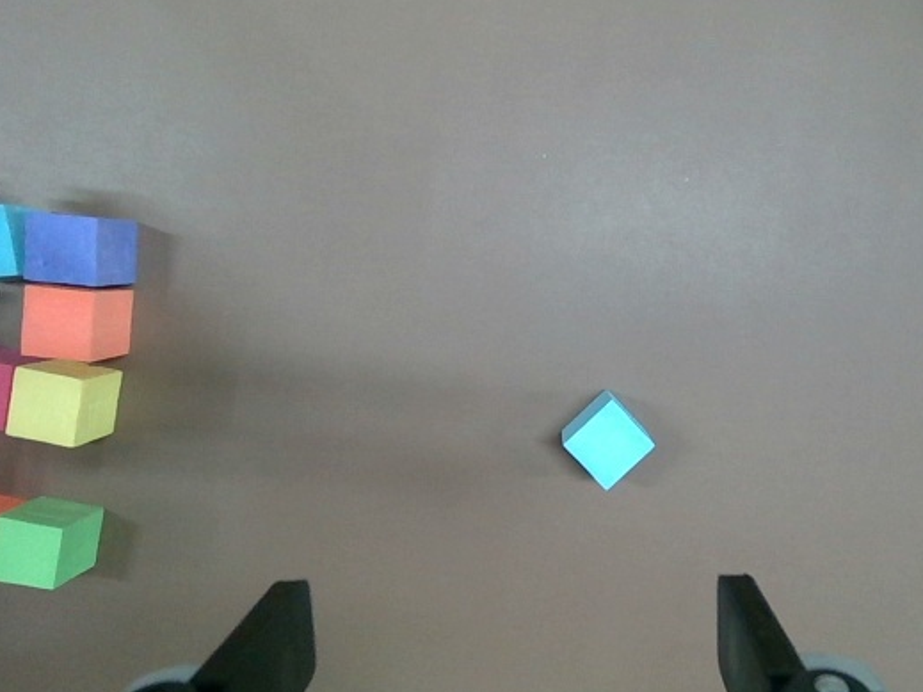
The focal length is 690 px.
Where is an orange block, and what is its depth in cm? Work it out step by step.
Position in the image: (82, 324)
Endpoints: (75, 359), (78, 288)
Apparent span = √((78 - 75)² + (359 - 288)²) = 71 px
True span ≈ 6.3 cm
Depth = focal length · true span / apparent span = 690 · 6.3 / 71 = 61.2 cm
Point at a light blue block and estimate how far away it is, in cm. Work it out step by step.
Position in the image: (8, 217)
Endpoints: (8, 205), (8, 276)
Apparent span = 276 - 205 = 71 px
True span ≈ 6.0 cm
Depth = focal length · true span / apparent span = 690 · 6.0 / 71 = 58.3 cm
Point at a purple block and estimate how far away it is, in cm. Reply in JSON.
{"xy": [2, 358], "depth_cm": 61.5}
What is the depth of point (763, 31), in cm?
64.3
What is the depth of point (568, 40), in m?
0.639
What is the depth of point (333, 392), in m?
0.664
